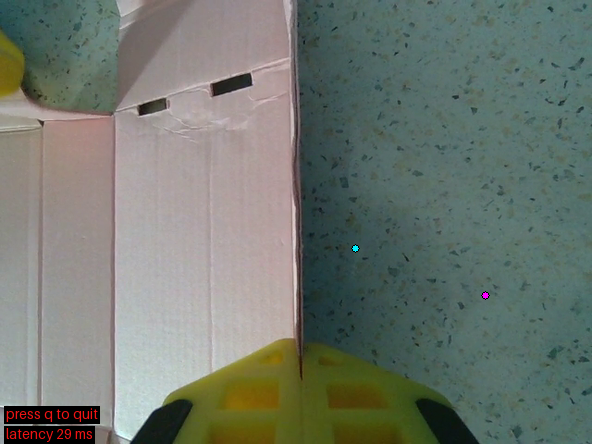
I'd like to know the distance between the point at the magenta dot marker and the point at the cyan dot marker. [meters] 0.051 metres
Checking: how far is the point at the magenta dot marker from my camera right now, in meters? 0.134 metres
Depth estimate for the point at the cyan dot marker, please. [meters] 0.145 metres
